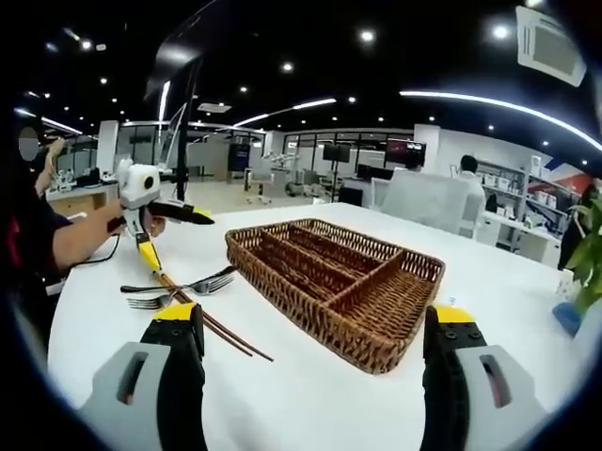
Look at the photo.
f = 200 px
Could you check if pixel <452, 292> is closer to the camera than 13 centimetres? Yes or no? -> no
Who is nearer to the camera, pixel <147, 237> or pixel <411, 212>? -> Pixel <147, 237> is closer to the camera.
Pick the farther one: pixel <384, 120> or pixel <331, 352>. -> My answer is pixel <384, 120>.
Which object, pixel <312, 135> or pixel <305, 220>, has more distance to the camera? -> I'd go with pixel <312, 135>.
